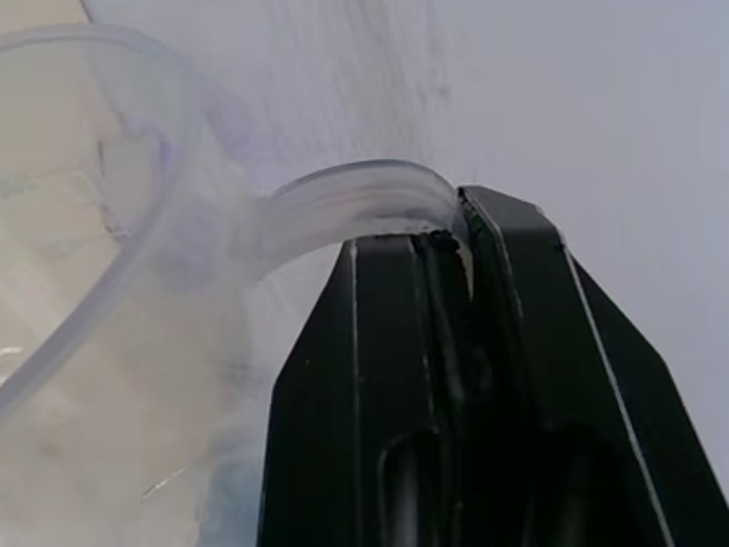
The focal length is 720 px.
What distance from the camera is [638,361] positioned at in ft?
0.21

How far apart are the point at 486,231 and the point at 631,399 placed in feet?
0.07

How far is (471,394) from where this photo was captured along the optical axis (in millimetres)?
65

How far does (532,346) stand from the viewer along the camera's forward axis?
0.06 m

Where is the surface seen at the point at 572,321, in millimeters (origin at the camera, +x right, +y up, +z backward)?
(19, -4, -65)

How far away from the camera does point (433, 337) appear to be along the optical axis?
0.07 meters

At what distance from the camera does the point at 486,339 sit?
69 millimetres

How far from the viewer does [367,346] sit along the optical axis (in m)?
0.06

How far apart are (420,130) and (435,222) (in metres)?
0.57

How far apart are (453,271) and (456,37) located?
0.53 m

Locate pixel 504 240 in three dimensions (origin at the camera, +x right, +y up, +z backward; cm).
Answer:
(1.4, 0.3, -7.2)

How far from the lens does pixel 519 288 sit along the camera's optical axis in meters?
0.07

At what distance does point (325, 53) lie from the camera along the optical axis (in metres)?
0.61

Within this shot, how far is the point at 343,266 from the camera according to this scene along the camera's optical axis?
0.244 ft

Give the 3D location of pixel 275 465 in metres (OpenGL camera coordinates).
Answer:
(-0.008, -0.016, -0.061)
